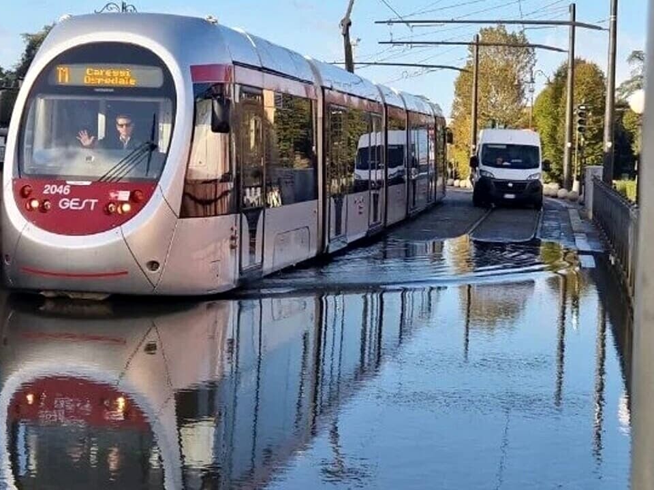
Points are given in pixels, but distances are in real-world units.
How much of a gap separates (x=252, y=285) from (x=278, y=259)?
36.6 inches

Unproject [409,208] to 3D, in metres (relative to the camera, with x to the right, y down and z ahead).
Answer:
(2.11, -0.93, 30.86)

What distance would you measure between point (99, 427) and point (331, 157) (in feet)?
40.3

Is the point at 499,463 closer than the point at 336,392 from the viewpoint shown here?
Yes

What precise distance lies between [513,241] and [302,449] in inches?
706

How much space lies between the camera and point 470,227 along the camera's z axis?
29078 millimetres

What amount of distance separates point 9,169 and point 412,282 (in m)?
6.15

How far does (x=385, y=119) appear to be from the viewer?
2620 centimetres

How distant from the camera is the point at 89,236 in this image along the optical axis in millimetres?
12766

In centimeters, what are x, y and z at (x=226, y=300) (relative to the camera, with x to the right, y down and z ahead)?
(-118, 65, 1423)

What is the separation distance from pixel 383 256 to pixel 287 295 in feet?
20.5

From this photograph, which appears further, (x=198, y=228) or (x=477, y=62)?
(x=477, y=62)

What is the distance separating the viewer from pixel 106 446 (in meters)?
7.12

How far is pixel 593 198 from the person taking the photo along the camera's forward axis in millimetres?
34125

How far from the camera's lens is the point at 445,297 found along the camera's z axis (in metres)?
15.5

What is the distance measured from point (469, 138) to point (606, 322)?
61308 mm

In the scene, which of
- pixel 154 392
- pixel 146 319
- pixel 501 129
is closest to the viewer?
pixel 154 392

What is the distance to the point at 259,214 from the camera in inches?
594

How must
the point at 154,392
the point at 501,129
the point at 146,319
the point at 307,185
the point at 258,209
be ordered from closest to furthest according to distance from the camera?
the point at 154,392 → the point at 146,319 → the point at 258,209 → the point at 307,185 → the point at 501,129

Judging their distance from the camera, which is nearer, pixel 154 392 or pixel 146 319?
pixel 154 392

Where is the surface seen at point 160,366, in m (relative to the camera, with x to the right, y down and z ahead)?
(-1.37, 1.00, 9.91)

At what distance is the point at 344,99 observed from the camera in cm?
2091

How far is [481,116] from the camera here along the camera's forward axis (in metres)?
73.9
